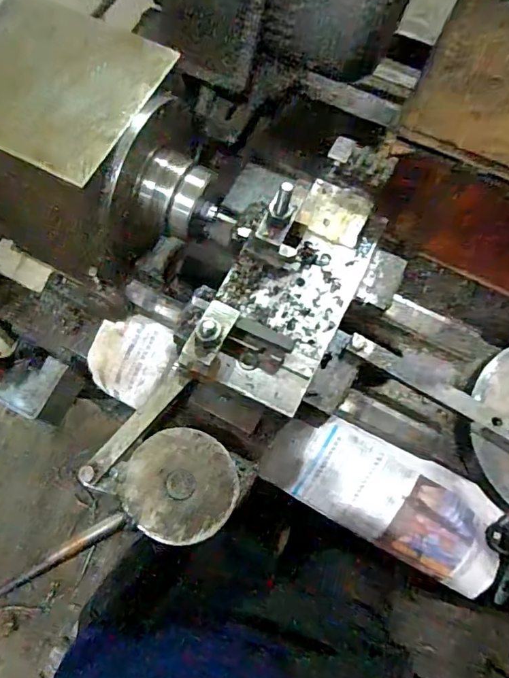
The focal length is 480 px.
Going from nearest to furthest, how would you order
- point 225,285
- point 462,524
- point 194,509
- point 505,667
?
point 194,509 < point 225,285 < point 462,524 < point 505,667

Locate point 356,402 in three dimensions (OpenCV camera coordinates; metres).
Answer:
(0.100, 0.066, 0.509)

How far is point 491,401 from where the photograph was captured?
1.646 ft

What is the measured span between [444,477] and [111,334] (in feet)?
1.423

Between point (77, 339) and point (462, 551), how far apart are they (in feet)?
1.794

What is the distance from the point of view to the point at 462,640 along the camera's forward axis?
65.4 centimetres

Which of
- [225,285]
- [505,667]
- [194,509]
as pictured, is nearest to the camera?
[194,509]

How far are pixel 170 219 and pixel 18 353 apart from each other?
35.2 cm

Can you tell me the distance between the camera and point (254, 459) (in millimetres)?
452

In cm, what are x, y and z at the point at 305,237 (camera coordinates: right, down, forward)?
(4.6, -9.6, 48.4)

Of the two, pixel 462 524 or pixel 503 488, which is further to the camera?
pixel 462 524

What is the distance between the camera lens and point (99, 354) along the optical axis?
62.5 centimetres

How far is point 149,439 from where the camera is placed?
0.424 m

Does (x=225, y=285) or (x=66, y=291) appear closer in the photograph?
(x=225, y=285)

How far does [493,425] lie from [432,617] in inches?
13.68

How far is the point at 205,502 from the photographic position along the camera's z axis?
0.409 metres

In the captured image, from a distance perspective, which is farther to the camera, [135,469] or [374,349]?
[374,349]

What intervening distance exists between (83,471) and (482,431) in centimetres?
37.2

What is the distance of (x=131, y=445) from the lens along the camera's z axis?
0.418 metres

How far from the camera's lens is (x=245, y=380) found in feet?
1.403

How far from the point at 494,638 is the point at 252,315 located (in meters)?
0.555

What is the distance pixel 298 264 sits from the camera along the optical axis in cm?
47.2

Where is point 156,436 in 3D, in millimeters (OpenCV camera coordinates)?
(-90, 90, 426)
